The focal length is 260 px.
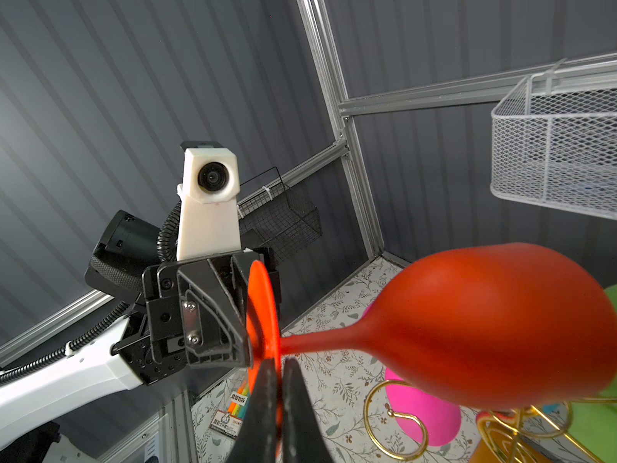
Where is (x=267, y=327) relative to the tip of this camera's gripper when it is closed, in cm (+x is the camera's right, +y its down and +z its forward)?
(-0.6, -1.2, 1.1)

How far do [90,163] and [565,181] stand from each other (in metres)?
0.742

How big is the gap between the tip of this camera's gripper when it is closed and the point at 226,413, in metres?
0.671

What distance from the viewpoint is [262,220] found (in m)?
0.696

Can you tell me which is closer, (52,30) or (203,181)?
(203,181)

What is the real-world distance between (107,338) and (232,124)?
487 mm

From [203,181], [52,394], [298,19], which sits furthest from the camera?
[298,19]

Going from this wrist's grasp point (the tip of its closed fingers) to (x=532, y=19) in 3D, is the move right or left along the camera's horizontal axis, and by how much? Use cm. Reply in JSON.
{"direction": "right", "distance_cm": 29.9}

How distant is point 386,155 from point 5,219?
2.728ft

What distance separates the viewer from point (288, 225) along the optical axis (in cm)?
74.3

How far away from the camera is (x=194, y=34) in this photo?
0.510 meters

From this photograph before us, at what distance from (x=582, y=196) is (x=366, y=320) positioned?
1.153 ft

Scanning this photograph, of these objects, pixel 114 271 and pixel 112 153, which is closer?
pixel 114 271

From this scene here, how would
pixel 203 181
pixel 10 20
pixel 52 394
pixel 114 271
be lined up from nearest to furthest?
pixel 203 181
pixel 114 271
pixel 52 394
pixel 10 20

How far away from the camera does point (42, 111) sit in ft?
1.359

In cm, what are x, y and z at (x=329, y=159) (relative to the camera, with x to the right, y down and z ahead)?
(5.4, -19.3, 74.4)

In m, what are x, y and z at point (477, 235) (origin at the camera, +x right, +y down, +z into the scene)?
(0.366, 0.008, 0.615)

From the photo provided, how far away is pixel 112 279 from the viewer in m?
0.219

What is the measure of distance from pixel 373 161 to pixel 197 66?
19.63 inches

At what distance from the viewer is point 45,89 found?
0.409 m

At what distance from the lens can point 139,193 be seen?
0.532 meters

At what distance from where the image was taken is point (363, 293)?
31.60 inches

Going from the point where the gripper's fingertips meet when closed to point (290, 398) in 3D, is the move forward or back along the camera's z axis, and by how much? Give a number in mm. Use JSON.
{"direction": "back", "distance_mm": 21}

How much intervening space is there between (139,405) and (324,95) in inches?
36.80

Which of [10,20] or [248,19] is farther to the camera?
[248,19]

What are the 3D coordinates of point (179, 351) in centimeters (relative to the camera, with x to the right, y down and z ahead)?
(-9.8, 8.5, 18.8)

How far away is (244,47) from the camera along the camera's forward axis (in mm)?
566
